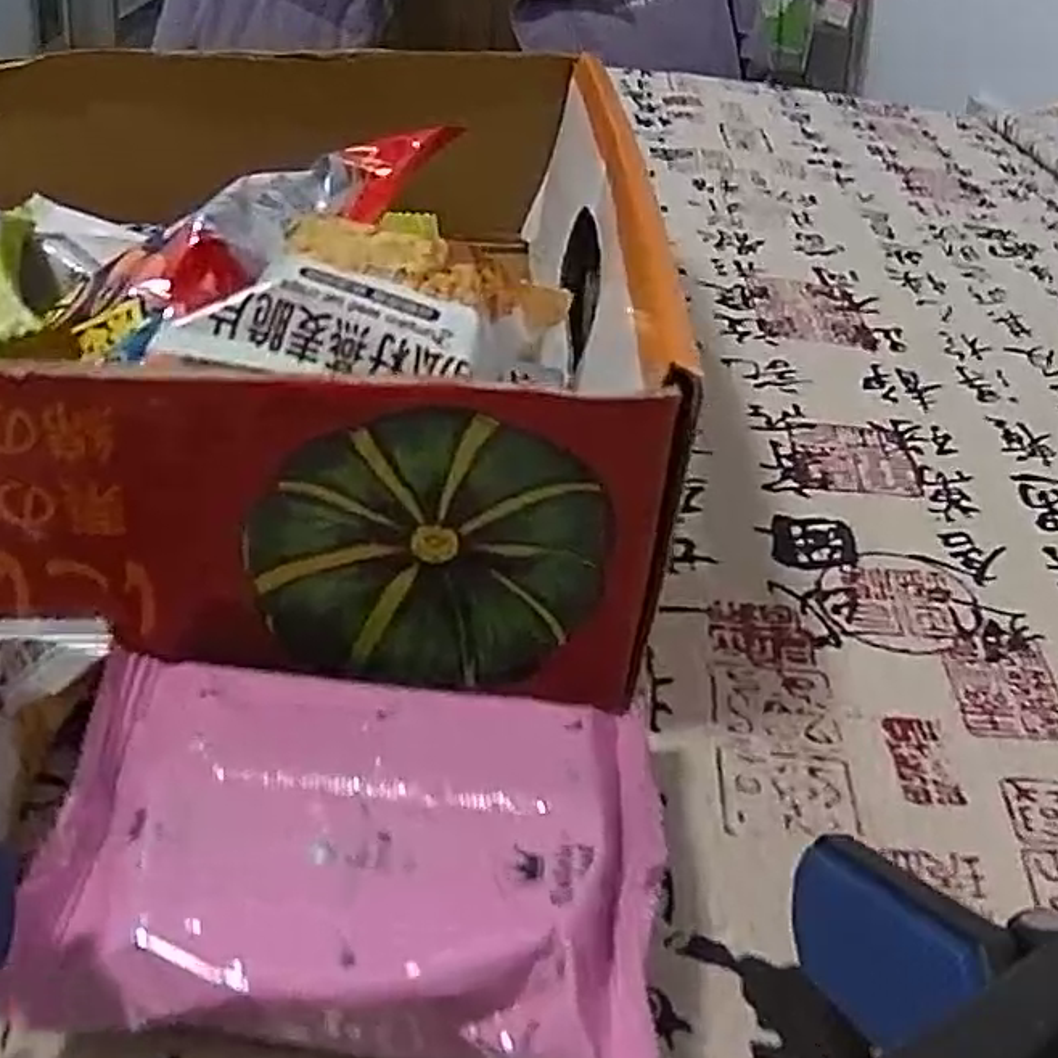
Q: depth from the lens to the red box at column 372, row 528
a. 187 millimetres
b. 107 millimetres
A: a
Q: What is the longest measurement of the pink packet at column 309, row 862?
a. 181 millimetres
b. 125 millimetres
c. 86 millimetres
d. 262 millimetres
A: c
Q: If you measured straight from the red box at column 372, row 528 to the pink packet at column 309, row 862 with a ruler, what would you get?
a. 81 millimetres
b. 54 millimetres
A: b
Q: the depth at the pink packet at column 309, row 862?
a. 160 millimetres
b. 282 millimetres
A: a
